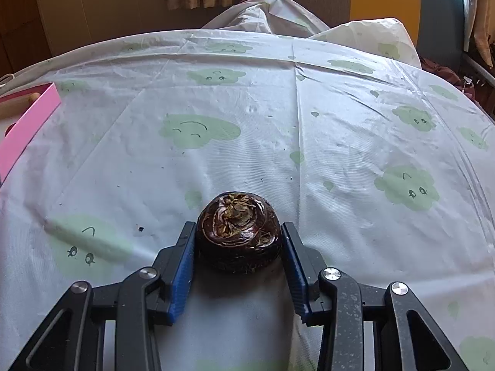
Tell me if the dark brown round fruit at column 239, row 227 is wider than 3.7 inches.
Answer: No.
